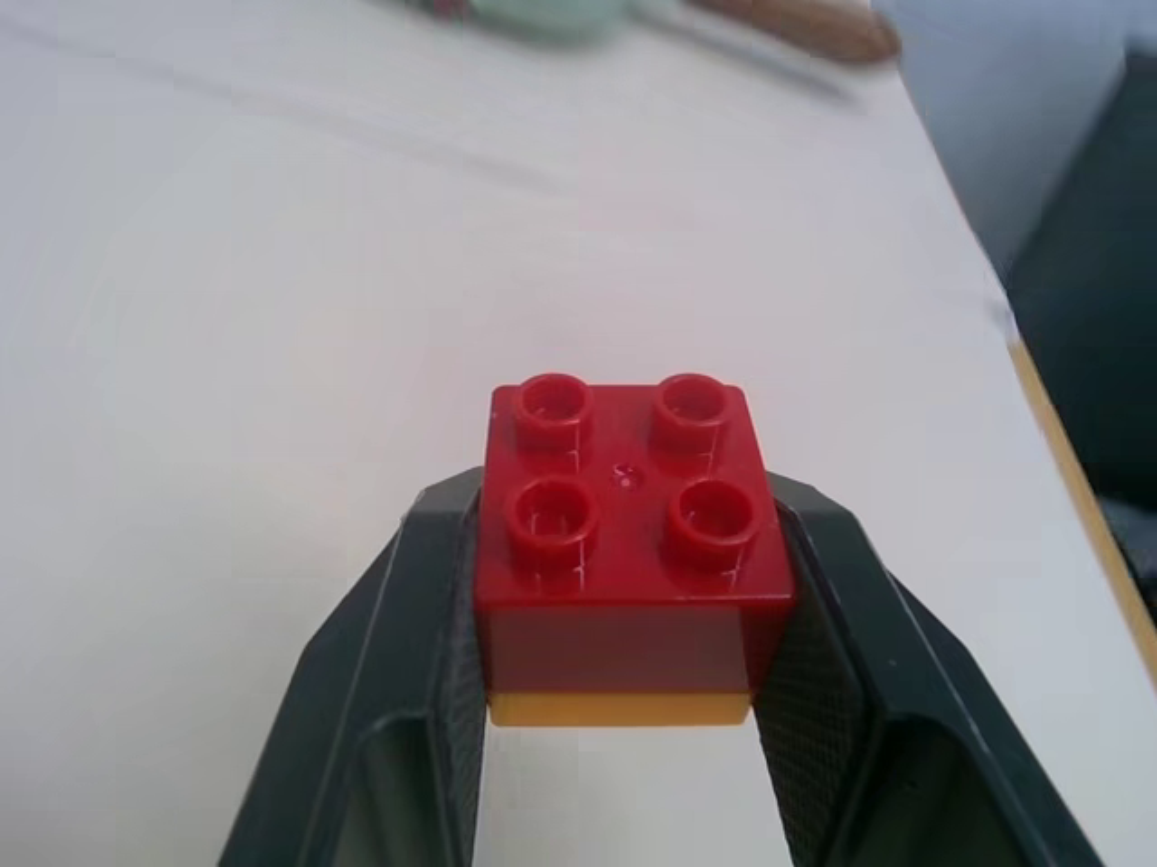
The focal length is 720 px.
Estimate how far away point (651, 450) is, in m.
0.083
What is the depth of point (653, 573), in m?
0.071
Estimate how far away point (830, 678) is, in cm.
6.2
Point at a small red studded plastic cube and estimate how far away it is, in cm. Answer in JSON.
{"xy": [633, 573], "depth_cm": 7.1}
